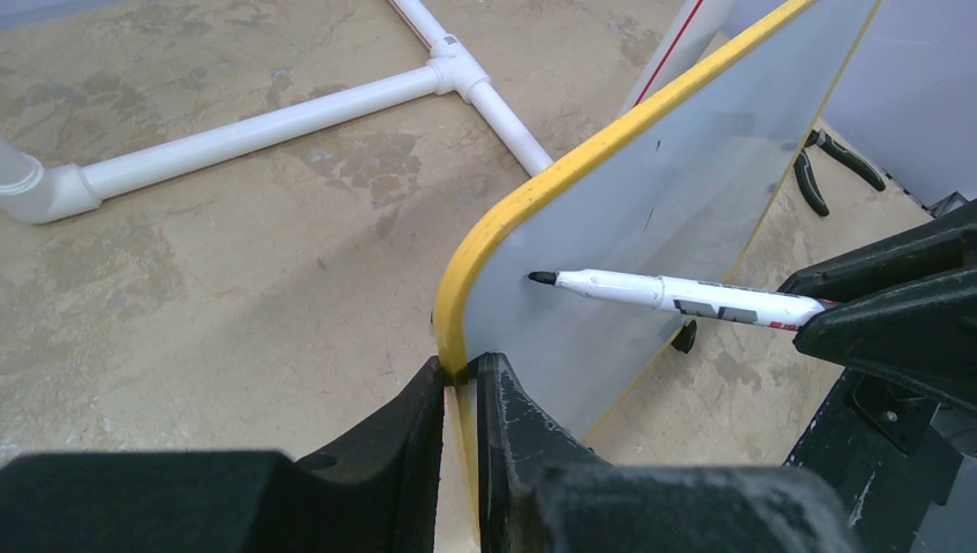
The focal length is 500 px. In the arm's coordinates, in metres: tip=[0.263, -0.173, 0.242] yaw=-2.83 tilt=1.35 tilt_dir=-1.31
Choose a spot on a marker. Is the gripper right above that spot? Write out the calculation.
Marker: at (762, 308)
Spot straight below the gripper: (469, 362)
Error right in the picture ~ 0.075 m
Error up in the picture ~ 0.009 m
Picture right, in the arm's axes = (cos(yaw), sin(yaw)) = (cos(-2.83), sin(-2.83)) = (-0.952, -0.307)
Picture up, in the arm's axes = (-sin(yaw), cos(yaw)) = (0.307, -0.952)
Move = error right * picture right + error up * picture up = 0.075 * (-0.952, -0.307) + 0.009 * (0.307, -0.952) = (-0.069, -0.032) m
New position = tip + move = (0.263, -0.173) + (-0.069, -0.032) = (0.194, -0.205) m
Length of the move = sqrt((-0.069)**2 + (-0.032)**2) = 0.076 m
Lined up (within 0.02 m)? 0.076 >= 0.02, so no
